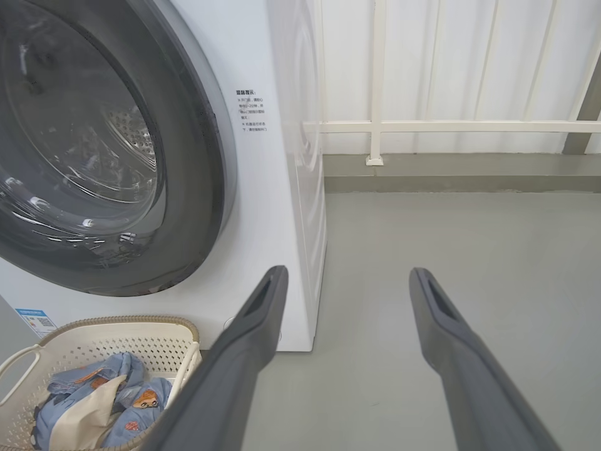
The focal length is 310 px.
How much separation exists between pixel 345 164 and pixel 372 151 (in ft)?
0.419

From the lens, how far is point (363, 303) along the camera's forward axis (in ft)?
2.397

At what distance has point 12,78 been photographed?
1.462 feet

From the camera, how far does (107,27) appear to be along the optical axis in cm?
31.1

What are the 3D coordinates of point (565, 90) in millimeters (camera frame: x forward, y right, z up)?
(1029, 986, 508)

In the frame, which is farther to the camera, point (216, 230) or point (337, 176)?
point (337, 176)

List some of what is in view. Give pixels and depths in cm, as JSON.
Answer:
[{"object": "low curb", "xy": [501, 175], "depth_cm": 111.1}, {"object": "white railing", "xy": [501, 128], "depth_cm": 111.7}]

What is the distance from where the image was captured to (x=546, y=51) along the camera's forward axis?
3.102 feet

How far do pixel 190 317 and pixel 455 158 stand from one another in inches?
47.36

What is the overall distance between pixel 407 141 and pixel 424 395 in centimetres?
107.1

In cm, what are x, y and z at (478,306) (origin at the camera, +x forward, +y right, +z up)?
(67.9, 41.2, -18.9)

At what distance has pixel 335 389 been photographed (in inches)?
22.12

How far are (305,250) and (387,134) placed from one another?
954 mm

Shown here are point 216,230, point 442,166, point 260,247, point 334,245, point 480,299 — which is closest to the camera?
point 216,230

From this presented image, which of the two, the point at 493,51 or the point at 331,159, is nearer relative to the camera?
the point at 493,51

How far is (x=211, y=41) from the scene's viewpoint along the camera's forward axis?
334 mm

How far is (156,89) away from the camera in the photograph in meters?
0.330

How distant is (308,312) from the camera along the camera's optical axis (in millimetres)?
576
